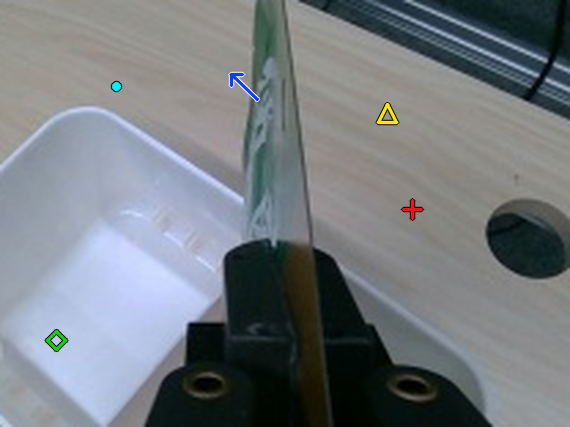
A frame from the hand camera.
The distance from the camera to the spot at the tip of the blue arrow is 404 mm.
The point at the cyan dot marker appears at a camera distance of 400 mm.
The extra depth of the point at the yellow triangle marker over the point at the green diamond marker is 70 mm.
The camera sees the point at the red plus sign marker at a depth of 362 mm.
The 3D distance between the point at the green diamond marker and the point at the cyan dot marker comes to 178 mm.
